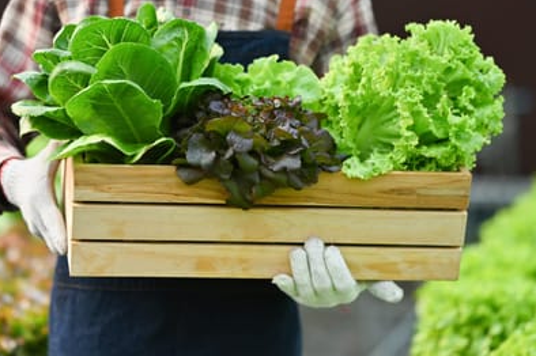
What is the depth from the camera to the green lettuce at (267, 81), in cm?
246.5
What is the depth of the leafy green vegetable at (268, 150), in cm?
219.7
